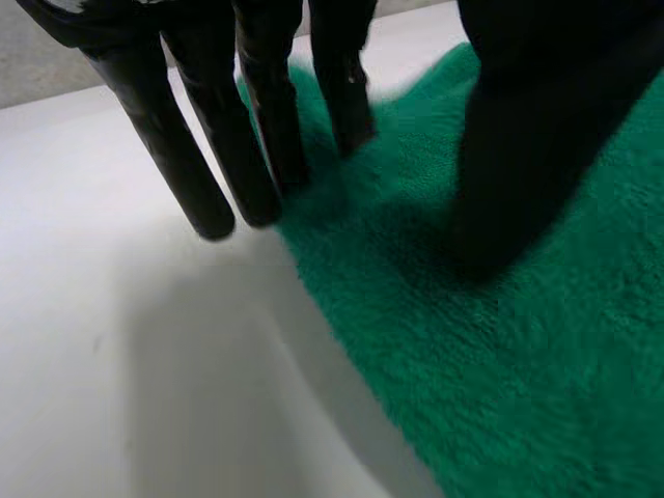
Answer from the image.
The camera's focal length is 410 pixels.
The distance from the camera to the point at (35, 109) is 48.1 cm.
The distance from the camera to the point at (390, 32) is 65.3 cm.
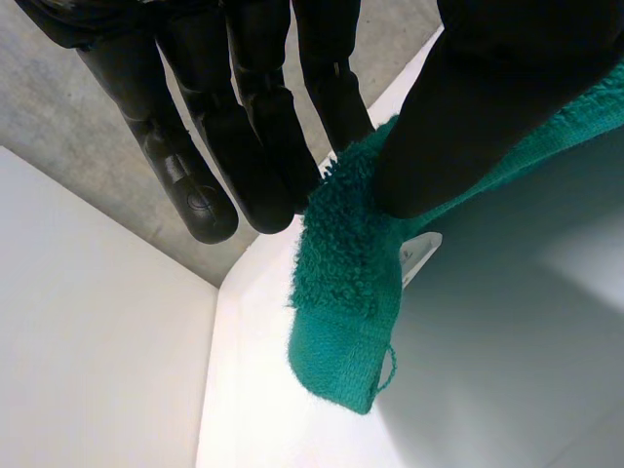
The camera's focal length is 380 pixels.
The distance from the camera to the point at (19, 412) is 28.8 cm.
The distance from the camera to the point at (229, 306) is 54.5 cm.
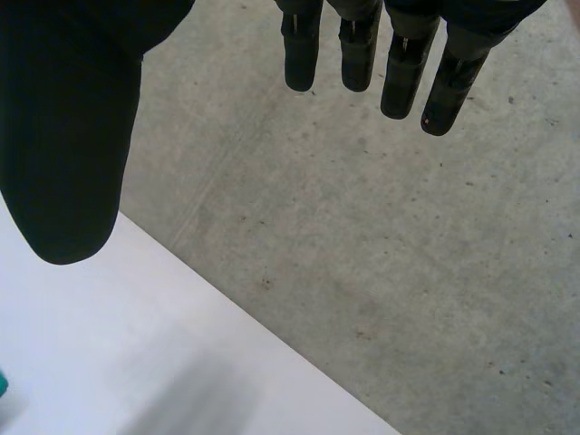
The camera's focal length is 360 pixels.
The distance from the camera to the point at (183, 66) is 71.9 cm.
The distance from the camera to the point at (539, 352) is 60.9 cm.
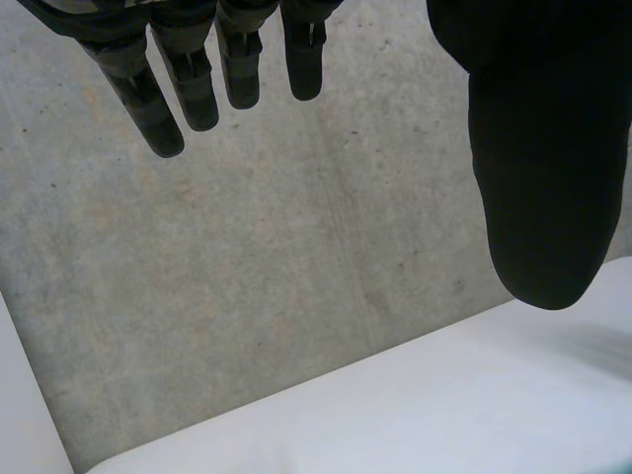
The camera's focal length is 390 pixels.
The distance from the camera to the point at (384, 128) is 74.3 cm.
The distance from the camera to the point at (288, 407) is 66.2 cm.
